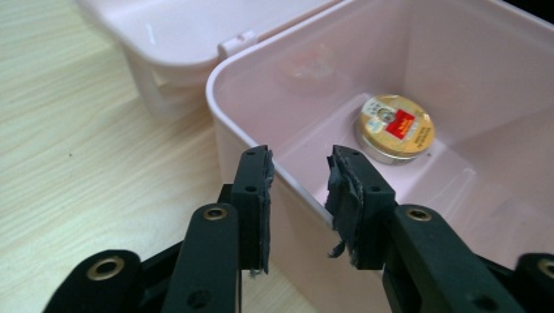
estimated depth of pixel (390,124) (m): 0.262
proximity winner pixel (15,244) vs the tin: pixel (15,244)
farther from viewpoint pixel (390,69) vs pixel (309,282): pixel (390,69)
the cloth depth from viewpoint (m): Not in view
